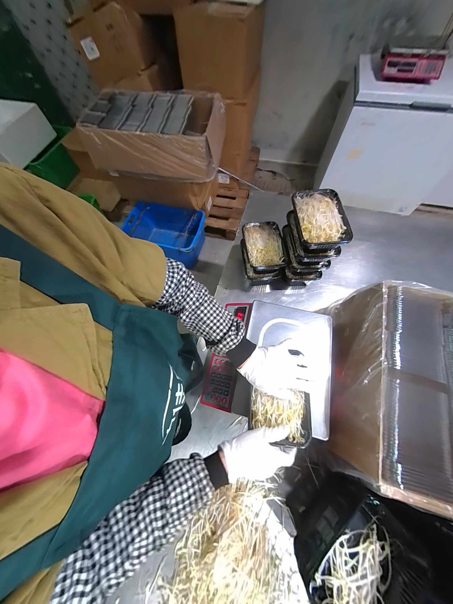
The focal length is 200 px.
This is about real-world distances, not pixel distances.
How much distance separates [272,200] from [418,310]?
0.681 metres

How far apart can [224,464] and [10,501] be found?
0.867 ft

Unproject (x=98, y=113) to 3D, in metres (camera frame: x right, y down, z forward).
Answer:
(-0.679, -1.004, 1.047)

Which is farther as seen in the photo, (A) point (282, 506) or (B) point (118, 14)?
(B) point (118, 14)

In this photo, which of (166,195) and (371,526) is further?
(166,195)

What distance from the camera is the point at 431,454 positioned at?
337mm

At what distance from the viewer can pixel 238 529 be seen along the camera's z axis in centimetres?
41.5

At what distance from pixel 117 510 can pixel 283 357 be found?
1.147 ft

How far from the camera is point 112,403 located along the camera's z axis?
0.200 m

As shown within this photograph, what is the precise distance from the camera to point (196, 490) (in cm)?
29.1

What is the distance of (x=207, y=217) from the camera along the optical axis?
1.645 metres

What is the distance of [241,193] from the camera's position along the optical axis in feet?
5.743

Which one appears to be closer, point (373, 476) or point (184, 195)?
point (373, 476)

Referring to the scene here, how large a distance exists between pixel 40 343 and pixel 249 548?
0.582 metres

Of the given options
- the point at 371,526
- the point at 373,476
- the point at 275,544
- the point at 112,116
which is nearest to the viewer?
the point at 373,476

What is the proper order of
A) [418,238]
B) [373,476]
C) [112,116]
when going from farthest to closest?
[112,116] → [418,238] → [373,476]

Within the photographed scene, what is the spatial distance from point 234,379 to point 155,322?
294 mm

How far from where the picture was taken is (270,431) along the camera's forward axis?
0.361m

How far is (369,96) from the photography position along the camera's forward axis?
1139mm

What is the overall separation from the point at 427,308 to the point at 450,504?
34.9 cm

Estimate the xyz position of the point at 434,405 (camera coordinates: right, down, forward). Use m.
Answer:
(0.393, 0.196, 0.371)

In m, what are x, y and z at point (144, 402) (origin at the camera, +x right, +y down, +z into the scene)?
(-0.100, 0.123, 0.240)

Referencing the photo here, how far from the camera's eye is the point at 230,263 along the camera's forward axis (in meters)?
0.750
